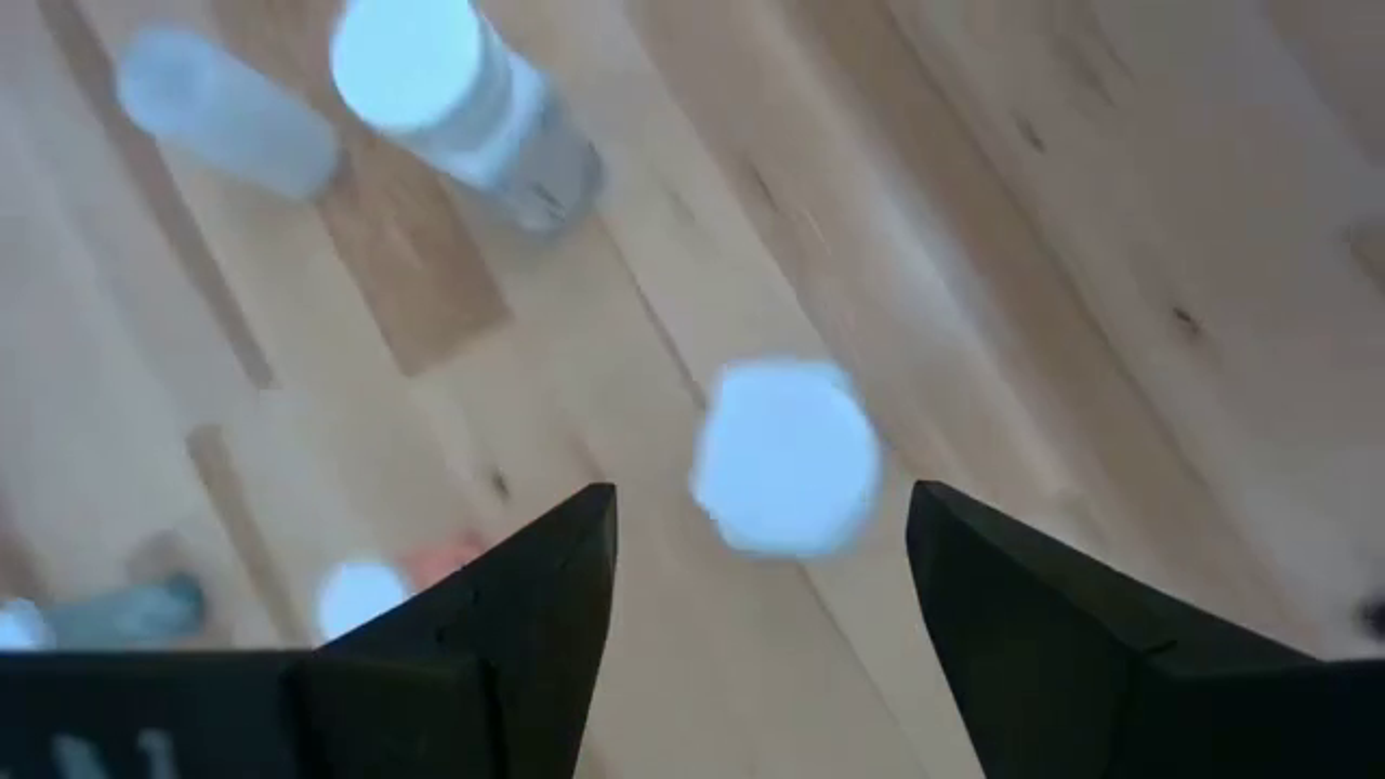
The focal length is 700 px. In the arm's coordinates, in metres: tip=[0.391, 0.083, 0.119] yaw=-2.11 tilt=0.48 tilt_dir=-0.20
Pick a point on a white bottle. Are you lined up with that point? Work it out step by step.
White bottle: at (440, 87)
Going straight down, the gripper lands at: (782, 497)
Error right in the image ≈ -0.080 m
Error up in the image ≈ 0.095 m
Image right, in the arm's axes = (cos(yaw), sin(yaw)) = (cos(-2.11), sin(-2.11)) = (-0.513, -0.858)
Image up, in the arm's axes = (-sin(yaw), cos(yaw)) = (0.858, -0.513)
Move = error right * image right + error up * image up = -0.080 * (-0.513, -0.858) + 0.095 * (0.858, -0.513) = (0.123, 0.020) m
New position = tip + move = (0.391, 0.083) + (0.123, 0.020) = (0.514, 0.103) m
Length of the move = sqrt(0.123^2 + 0.020^2) = 0.125 m
Lined up (within 0.02 m)? 0.125 >= 0.02, so no
